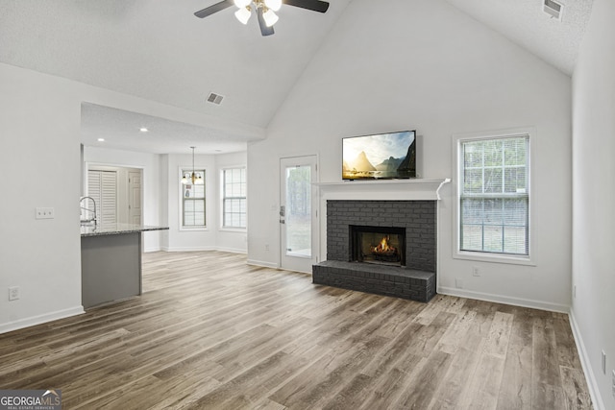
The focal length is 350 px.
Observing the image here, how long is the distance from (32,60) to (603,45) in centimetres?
471

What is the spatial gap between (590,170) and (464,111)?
2.20 meters

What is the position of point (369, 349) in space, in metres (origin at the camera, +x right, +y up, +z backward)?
(0.53, -1.24, -3.04)

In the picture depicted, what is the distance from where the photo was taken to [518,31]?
3768 millimetres

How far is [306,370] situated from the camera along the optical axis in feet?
8.80

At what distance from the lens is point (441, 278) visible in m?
4.77

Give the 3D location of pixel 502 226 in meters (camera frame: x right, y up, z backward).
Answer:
(2.43, -0.26, -4.42)

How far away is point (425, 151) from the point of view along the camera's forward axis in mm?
4836

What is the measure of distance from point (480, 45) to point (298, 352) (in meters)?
4.19

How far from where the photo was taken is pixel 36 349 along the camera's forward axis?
3045mm

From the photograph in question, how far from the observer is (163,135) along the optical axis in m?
6.25

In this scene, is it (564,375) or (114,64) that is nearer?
(564,375)

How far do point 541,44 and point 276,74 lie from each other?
3586 millimetres

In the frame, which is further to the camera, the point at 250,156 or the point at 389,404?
the point at 250,156

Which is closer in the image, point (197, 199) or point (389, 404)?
point (389, 404)

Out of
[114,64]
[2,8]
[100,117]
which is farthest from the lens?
[100,117]

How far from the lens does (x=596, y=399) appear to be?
2207mm

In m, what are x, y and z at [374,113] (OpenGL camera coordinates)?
(1.00, 1.36, -5.30)

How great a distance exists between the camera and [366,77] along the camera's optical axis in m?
5.36

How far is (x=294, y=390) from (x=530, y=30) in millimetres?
3926

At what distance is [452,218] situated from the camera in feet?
15.3

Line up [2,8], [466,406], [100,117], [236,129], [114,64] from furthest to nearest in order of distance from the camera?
1. [236,129]
2. [100,117]
3. [114,64]
4. [2,8]
5. [466,406]

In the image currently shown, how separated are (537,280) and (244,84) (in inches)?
186
